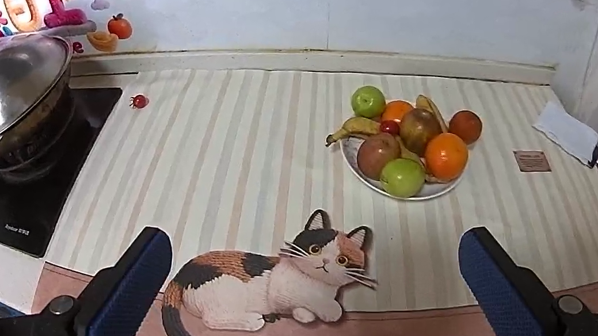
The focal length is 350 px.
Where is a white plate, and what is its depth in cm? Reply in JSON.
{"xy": [350, 144], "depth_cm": 54.8}
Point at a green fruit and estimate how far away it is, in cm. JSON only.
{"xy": [402, 176], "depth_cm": 43.9}
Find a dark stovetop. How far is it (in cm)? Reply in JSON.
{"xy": [18, 217], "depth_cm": 43.4}
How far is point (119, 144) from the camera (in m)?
0.565
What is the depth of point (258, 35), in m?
0.666
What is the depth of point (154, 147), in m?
0.562
